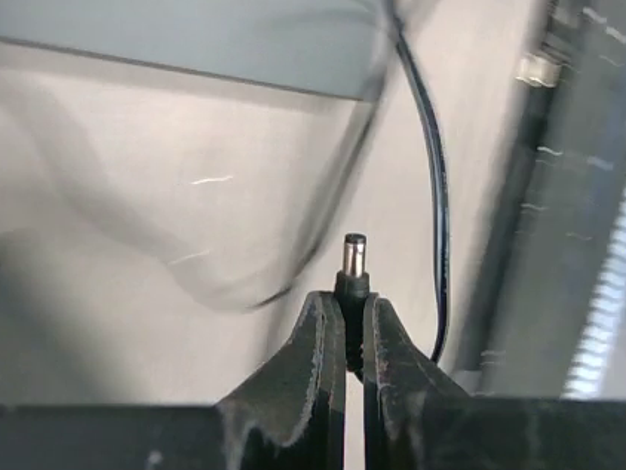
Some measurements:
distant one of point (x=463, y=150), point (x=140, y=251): point (x=463, y=150)
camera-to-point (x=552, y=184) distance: 373 millimetres
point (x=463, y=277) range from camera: 353 millimetres
